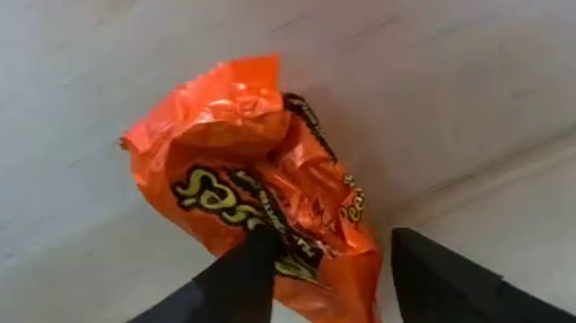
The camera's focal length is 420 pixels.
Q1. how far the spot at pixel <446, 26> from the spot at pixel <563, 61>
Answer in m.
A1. 0.029 m

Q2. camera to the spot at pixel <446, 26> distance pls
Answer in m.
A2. 0.097 m

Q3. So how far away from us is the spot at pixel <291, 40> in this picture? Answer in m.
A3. 0.103 m

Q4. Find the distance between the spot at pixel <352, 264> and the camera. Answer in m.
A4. 0.089 m

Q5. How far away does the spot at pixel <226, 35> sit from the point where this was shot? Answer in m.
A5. 0.104 m

